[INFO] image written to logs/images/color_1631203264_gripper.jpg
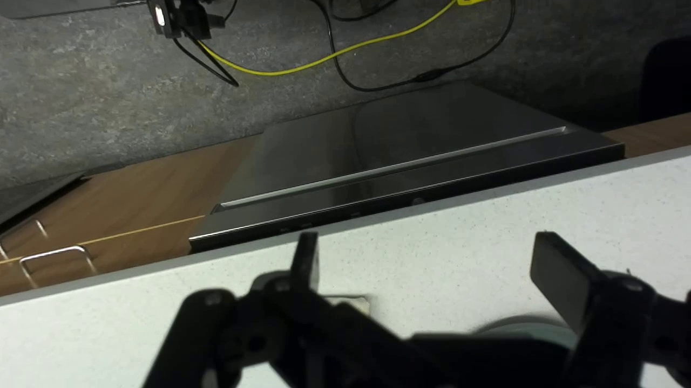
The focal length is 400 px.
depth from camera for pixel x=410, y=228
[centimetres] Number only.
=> 47.1
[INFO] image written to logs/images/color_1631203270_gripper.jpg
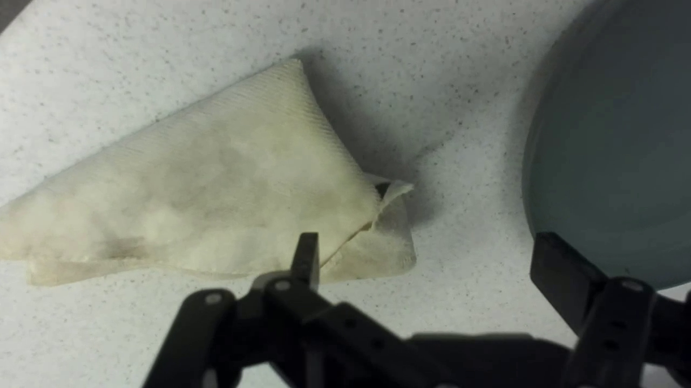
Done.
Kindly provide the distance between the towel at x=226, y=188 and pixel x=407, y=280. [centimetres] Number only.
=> 15.6
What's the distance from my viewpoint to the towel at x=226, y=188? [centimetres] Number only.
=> 21.6
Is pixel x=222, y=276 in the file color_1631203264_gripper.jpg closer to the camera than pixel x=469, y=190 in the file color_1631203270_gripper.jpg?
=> No
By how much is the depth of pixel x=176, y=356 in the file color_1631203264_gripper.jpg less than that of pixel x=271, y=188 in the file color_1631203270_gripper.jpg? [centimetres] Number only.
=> 13.2
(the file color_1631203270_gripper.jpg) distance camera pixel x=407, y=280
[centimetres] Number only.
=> 30.1
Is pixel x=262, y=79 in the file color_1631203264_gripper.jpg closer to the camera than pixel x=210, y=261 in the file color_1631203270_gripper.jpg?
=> No
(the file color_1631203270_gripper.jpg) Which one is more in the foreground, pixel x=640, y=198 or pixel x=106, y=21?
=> pixel x=106, y=21
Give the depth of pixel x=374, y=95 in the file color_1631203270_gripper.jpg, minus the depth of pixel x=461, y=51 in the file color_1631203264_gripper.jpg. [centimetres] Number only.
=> -98.4
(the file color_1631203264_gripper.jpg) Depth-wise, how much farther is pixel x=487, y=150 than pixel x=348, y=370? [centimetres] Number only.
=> 50.0
